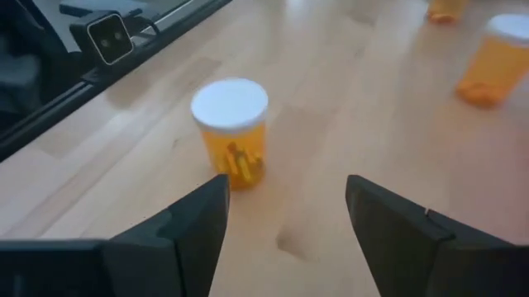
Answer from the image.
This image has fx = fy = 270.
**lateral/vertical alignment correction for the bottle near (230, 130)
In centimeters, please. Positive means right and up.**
-2.8, +1.4

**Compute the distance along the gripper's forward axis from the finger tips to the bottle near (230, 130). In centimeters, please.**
4.2

